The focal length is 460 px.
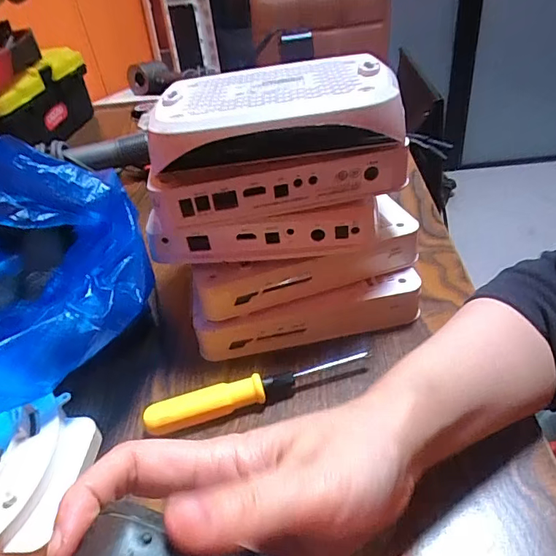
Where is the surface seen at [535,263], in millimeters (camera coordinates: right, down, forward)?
(171, -10, 302)

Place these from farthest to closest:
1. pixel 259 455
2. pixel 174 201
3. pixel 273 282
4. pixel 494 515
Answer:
pixel 273 282 → pixel 174 201 → pixel 494 515 → pixel 259 455

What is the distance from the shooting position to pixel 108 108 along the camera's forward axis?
89.6 cm

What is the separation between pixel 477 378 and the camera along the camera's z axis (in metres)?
0.230

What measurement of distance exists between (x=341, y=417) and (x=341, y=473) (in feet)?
0.086

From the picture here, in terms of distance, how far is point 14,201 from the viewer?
0.939 ft

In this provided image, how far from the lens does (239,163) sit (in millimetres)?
290

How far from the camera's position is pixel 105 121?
0.931m

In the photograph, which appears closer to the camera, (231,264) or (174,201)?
(174,201)

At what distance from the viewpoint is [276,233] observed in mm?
326

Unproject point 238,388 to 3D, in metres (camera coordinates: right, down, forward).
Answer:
(-0.027, 0.076, 0.312)

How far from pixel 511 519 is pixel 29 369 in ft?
0.924

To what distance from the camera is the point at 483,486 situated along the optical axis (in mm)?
260

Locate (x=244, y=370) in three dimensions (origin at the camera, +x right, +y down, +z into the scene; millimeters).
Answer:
(-26, 70, 347)

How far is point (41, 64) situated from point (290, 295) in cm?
69.1

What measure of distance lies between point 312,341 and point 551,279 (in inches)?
6.60

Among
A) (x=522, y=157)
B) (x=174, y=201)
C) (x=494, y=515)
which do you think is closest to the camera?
(x=494, y=515)

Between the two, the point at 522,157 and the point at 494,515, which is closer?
the point at 494,515

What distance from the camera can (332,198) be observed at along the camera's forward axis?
31.1cm

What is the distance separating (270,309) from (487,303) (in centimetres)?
14.8

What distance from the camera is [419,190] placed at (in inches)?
19.49

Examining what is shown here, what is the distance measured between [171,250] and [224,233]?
0.045m

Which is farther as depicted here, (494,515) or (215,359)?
(215,359)
